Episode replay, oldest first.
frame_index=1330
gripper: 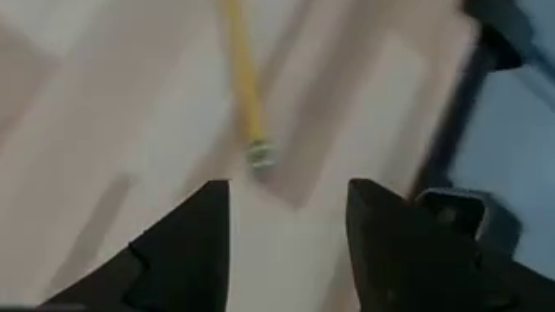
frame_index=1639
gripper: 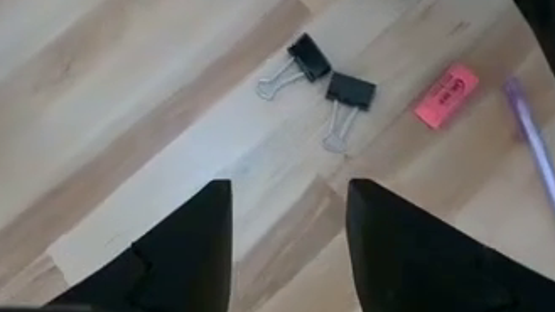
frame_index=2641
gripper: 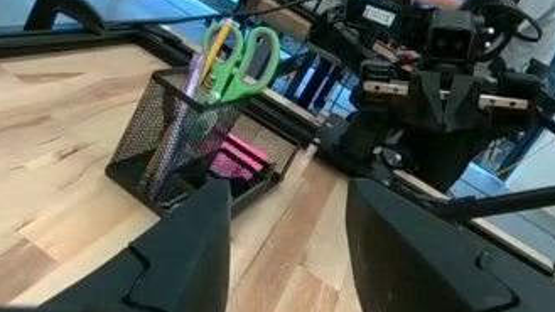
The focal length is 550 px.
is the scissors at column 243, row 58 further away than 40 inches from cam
no

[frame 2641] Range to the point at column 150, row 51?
31.8 inches

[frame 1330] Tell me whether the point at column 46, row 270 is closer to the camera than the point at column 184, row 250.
no

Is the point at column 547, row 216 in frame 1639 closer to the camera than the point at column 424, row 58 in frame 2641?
yes

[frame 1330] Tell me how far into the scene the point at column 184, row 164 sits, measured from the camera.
9.7 inches

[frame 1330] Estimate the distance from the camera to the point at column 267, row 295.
10.5 inches

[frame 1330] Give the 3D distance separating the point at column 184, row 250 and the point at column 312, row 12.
8.9 inches

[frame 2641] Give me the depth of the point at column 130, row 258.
2.8 inches

